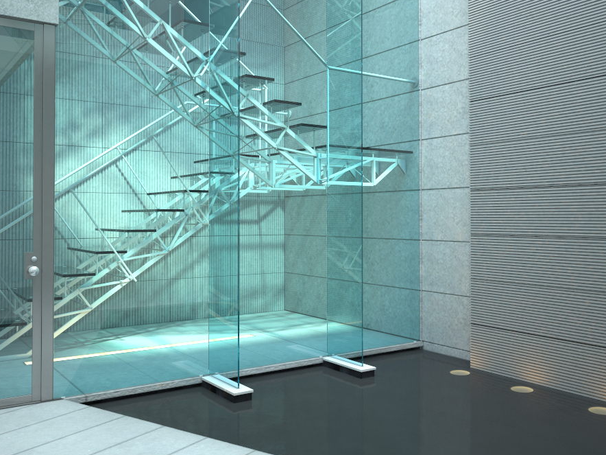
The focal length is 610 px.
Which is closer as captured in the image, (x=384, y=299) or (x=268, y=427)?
(x=268, y=427)

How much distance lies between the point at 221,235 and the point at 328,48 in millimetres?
1632

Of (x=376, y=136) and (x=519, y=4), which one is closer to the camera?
(x=519, y=4)

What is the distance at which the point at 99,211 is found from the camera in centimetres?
343

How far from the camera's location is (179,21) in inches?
145

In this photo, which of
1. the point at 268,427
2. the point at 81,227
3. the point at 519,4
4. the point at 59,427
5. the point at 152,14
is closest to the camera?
the point at 59,427

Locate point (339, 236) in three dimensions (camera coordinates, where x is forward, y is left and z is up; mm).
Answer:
(4254, -255, -61)

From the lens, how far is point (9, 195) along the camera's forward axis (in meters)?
3.16

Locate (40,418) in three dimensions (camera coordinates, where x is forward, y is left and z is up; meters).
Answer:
(2.99, 1.29, -0.94)

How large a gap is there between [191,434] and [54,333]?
1.05 m

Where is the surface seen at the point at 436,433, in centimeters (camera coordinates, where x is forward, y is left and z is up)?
(301, -65, -100)

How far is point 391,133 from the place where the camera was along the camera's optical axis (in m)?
4.73

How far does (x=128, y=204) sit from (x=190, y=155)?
50 cm

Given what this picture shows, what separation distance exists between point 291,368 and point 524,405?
152 centimetres

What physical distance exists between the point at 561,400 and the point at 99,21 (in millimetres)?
3421

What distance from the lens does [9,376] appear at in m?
3.17

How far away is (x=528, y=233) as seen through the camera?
391cm

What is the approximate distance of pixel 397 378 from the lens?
13.2 ft

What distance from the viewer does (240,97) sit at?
155 inches

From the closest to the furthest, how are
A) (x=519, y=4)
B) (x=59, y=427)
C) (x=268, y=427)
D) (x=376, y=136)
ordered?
(x=59, y=427) < (x=268, y=427) < (x=519, y=4) < (x=376, y=136)

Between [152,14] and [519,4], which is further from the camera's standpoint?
[519,4]

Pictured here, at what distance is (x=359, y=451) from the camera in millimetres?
2766

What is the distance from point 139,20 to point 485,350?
3099mm
